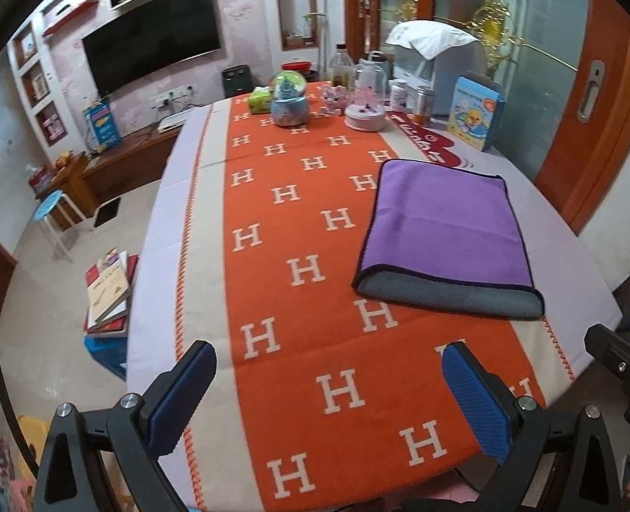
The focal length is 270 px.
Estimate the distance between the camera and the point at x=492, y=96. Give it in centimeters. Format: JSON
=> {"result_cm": 46.8}
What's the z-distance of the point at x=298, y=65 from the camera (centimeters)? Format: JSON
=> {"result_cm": 157.9}
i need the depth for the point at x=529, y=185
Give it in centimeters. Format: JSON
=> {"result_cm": 50.5}
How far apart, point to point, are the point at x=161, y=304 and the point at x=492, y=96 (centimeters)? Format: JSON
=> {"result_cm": 80.7}
